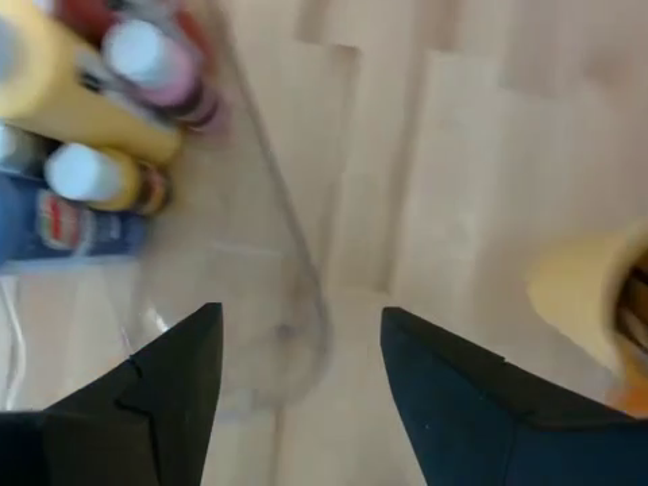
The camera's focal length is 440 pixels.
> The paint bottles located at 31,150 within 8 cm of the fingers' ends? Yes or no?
No.
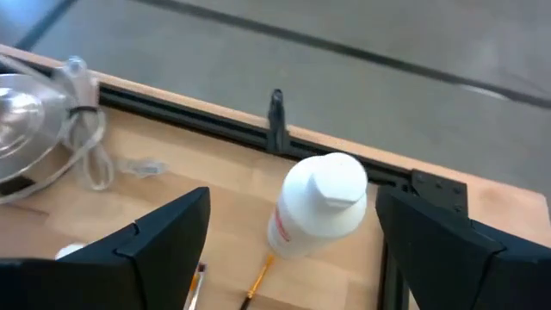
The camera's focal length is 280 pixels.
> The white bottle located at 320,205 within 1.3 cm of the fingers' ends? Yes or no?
No.
